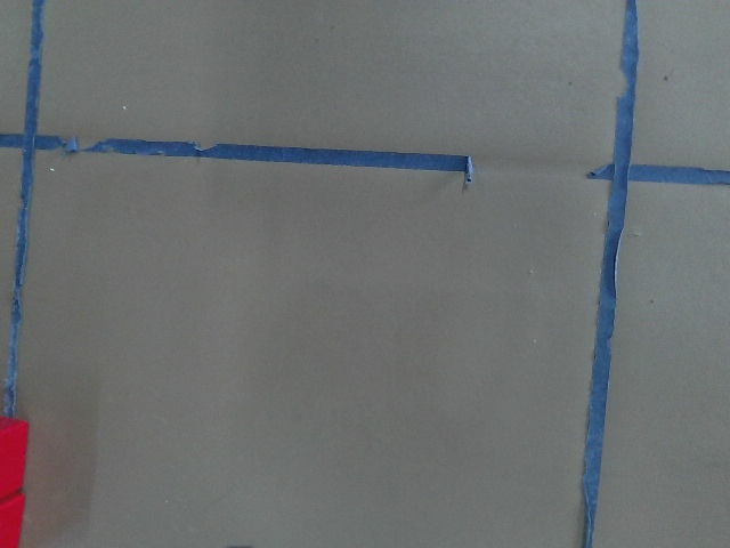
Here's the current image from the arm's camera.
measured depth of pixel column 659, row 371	317 mm
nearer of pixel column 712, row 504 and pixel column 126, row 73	pixel column 712, row 504
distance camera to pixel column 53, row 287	371 mm
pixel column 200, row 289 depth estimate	356 mm
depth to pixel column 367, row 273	341 mm
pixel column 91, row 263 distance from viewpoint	367 mm
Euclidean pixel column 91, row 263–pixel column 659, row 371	377 mm
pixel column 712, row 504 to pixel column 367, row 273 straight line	249 mm
